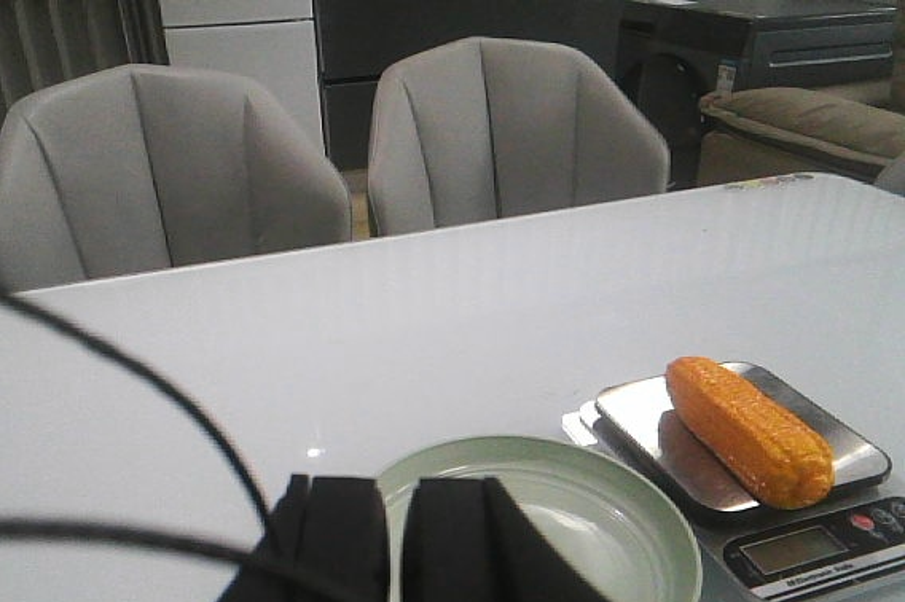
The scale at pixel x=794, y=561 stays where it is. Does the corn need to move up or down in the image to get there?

down

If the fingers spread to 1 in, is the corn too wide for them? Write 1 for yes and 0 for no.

1

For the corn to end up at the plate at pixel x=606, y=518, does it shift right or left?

left

